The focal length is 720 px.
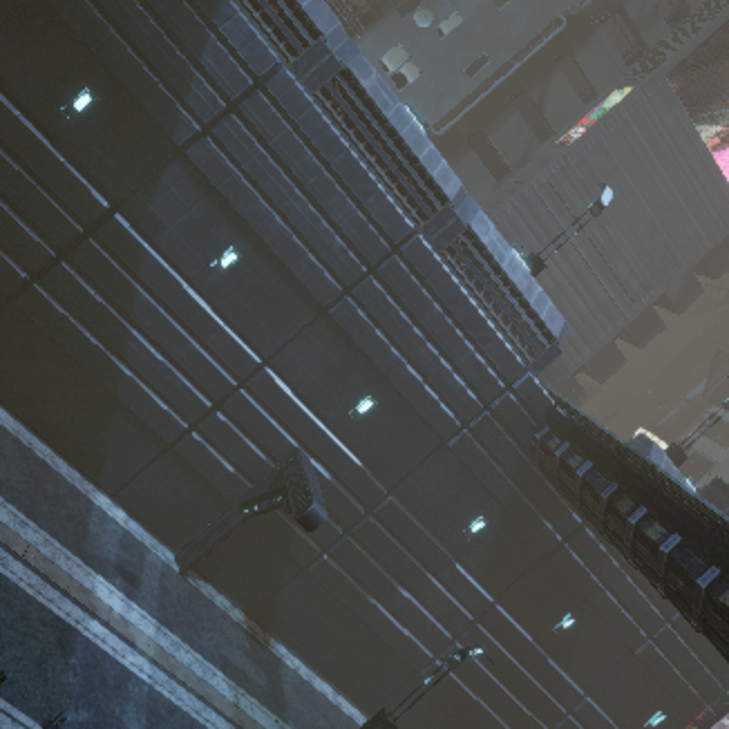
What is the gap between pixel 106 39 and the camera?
17.7 m

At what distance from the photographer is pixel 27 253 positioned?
18899 millimetres

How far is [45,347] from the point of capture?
65.5 feet

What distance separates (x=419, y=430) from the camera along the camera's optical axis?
23.2 m

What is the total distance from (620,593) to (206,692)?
15.5 metres

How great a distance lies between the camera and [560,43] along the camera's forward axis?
34.6m

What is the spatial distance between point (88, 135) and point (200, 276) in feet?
15.3

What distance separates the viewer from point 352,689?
25591mm

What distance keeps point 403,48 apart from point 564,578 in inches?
910

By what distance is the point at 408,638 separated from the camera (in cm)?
2520

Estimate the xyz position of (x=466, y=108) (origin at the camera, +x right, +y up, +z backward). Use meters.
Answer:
(4.84, 12.19, -32.71)

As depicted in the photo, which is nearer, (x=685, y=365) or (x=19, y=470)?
(x=19, y=470)

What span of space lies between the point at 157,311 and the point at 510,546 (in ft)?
46.9

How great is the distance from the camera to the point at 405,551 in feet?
79.5

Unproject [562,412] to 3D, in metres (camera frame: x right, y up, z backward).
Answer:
(6.64, -1.51, -23.91)

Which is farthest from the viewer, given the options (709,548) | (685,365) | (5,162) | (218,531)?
(685,365)

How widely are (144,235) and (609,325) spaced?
80.9ft

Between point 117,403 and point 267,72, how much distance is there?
10.2m

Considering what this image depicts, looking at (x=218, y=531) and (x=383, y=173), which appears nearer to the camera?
(x=383, y=173)

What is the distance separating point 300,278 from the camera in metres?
20.6

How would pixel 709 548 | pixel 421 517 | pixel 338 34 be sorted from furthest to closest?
pixel 421 517 → pixel 338 34 → pixel 709 548

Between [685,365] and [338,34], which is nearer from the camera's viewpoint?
[338,34]

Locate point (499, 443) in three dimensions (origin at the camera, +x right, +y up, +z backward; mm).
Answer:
(4480, -2504, -23683)
